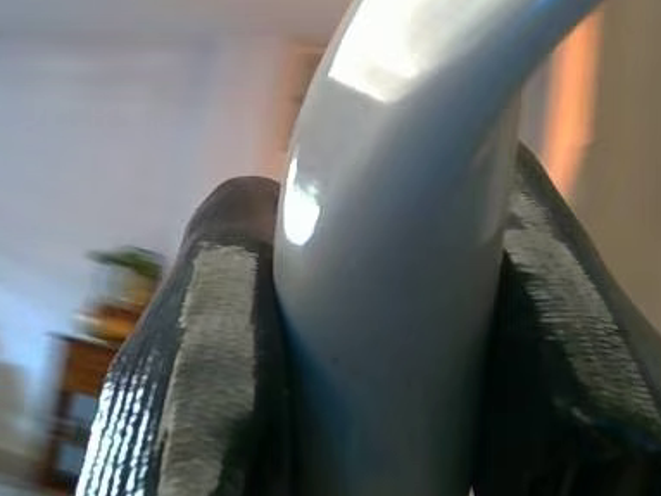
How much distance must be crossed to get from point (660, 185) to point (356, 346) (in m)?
0.865

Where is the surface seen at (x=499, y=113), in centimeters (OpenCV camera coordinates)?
(1.4, -1.1, 5.8)

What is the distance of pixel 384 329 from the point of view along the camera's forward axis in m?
0.064

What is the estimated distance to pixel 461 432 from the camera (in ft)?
0.231

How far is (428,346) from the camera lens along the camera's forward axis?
65 mm

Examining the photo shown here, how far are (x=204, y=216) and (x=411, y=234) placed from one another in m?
0.029

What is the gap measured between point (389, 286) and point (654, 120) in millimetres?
883

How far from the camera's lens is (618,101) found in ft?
2.825

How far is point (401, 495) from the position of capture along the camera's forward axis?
0.072m

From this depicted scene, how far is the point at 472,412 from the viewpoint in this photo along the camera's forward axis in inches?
2.75

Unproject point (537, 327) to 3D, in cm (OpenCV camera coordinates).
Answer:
(1.8, 0.7, 6.4)

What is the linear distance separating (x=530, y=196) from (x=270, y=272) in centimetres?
2.9

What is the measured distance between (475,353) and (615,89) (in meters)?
0.884

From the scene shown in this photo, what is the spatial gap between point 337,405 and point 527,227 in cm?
2.6

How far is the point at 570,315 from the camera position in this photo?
64 millimetres

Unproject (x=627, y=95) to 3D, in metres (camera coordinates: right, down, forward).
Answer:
(0.350, -0.183, 0.858)

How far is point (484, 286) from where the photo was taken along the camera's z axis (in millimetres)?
65

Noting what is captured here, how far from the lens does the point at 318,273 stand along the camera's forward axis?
63 mm
